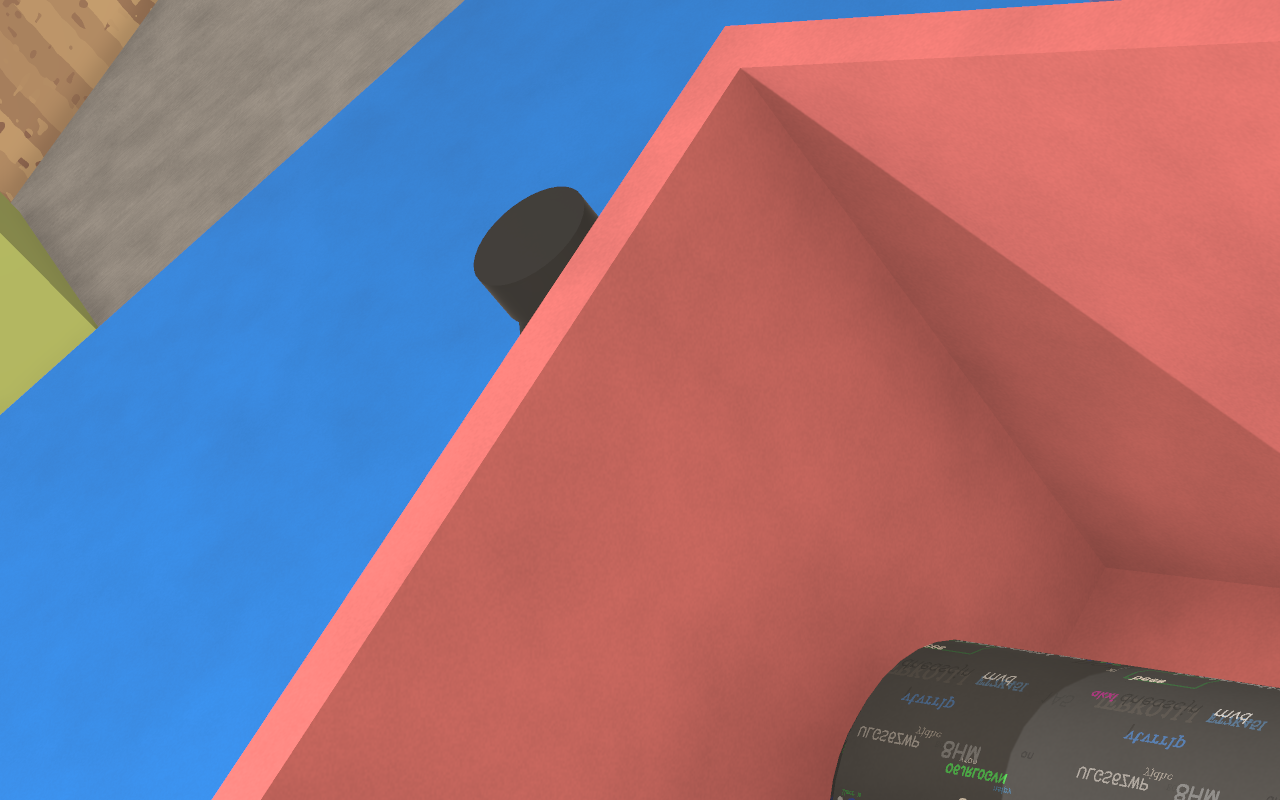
Q: which one closer to camera, the spot at pixel (1135, 552) or the spot at pixel (612, 619)? Reply in plain English.
A: The spot at pixel (612, 619) is closer.
Q: which one closer to camera, the spot at pixel (1268, 466) or the spot at pixel (344, 213)? Reply in plain English.
A: The spot at pixel (1268, 466) is closer.
Q: which one closer to camera, the spot at pixel (766, 535) or the spot at pixel (89, 796)? Reply in plain English.
A: The spot at pixel (766, 535) is closer.
Q: The spot at pixel (531, 269) — depth (inches)? Reply in plain English.
A: The camera is 23.8 in from the spot at pixel (531, 269).
Q: Measure the spot at pixel (344, 213) to the spot at pixel (531, 269), straight line. (in inches) Reply in plain English.
A: Approximately 14.9 in.
Q: Quick check: how far is the spot at pixel (766, 535) from the spot at pixel (1135, 552) (inches)? Reply in plain English.
A: Just about 4.4 in.
